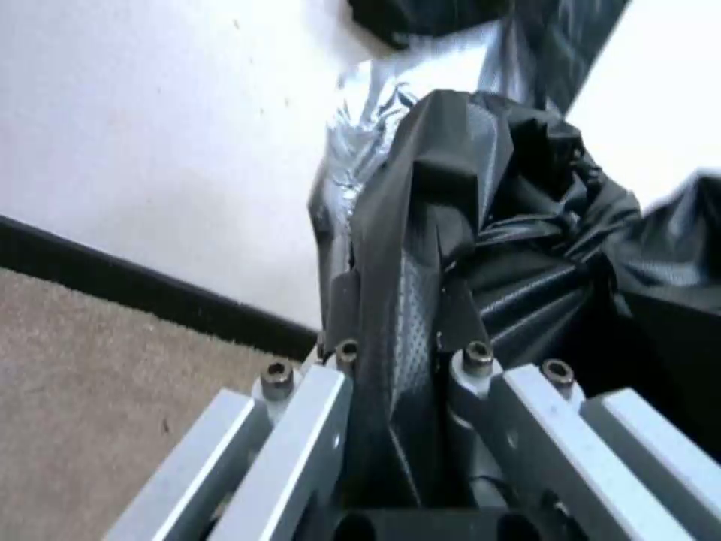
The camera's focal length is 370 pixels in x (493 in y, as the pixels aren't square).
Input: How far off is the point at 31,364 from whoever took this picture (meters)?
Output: In camera coordinates, the point at 31,364 has a depth of 0.404 meters.
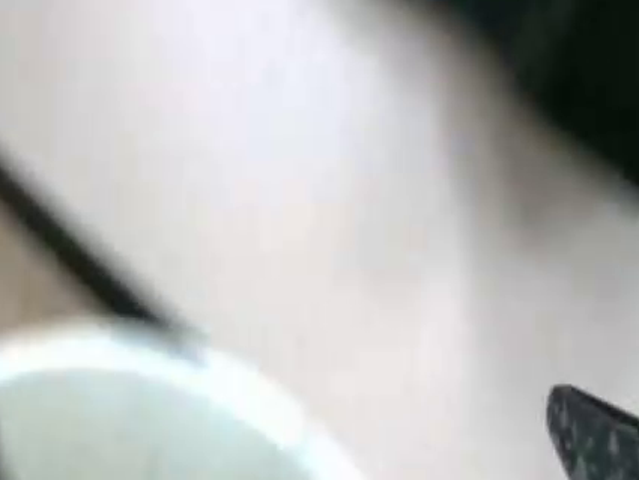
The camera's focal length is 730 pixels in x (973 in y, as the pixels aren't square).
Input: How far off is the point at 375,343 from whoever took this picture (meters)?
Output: In camera coordinates, the point at 375,343 has a depth of 0.647 meters.
